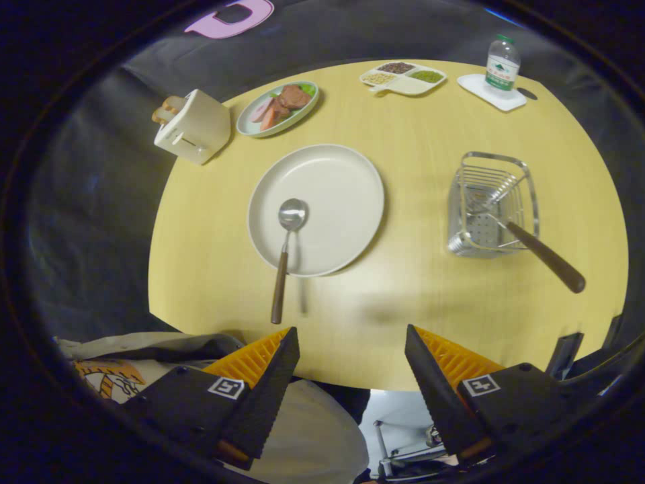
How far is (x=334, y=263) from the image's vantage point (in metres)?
0.288

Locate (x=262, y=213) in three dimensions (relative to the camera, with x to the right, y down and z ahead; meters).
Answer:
(-0.100, -0.054, 0.353)

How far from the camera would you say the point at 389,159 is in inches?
12.02

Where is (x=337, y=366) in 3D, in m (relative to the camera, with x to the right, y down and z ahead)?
(0.015, 0.207, 0.274)

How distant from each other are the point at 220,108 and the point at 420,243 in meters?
0.643

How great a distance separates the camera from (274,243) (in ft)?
1.107

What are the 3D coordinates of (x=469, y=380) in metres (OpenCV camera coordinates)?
(0.057, 0.065, 0.056)

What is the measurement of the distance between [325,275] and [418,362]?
0.214m

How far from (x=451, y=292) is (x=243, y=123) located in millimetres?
595

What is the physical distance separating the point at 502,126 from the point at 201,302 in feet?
2.327

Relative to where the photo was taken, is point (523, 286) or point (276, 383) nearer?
point (276, 383)

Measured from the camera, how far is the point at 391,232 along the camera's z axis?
0.282 meters

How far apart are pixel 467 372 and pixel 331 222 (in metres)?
0.271

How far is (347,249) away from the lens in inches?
11.38

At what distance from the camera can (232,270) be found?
37.5cm

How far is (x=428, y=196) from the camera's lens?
0.890 feet

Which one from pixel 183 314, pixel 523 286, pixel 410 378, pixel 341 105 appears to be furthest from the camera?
pixel 183 314

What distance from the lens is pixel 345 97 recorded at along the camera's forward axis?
37.6 cm

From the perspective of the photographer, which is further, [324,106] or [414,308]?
[324,106]

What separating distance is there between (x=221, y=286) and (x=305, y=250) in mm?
197

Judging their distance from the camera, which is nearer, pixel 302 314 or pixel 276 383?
pixel 276 383

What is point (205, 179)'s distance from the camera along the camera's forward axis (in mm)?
472

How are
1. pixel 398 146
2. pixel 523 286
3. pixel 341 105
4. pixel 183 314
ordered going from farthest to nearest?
pixel 183 314
pixel 341 105
pixel 398 146
pixel 523 286
